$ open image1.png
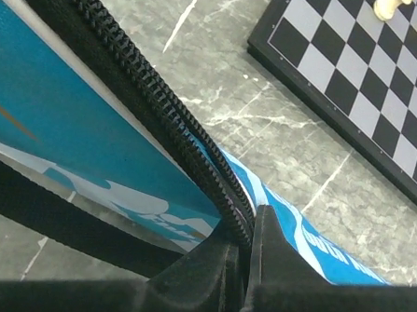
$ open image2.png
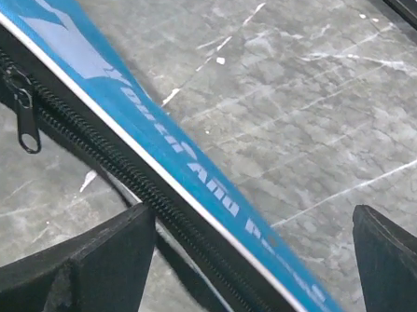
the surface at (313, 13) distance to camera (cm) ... 32.7
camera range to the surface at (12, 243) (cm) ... 34.6
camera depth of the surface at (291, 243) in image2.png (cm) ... 30.0
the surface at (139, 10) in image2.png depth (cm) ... 35.8
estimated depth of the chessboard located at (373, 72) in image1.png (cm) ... 40.7
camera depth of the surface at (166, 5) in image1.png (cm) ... 33.0
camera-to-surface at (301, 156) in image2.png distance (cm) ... 31.0
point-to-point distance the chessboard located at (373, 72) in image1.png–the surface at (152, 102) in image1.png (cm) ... 37.7
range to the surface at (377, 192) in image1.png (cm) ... 40.5
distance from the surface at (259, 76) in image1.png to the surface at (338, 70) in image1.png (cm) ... 8.5
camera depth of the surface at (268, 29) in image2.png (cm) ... 33.2
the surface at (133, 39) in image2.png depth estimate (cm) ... 35.5
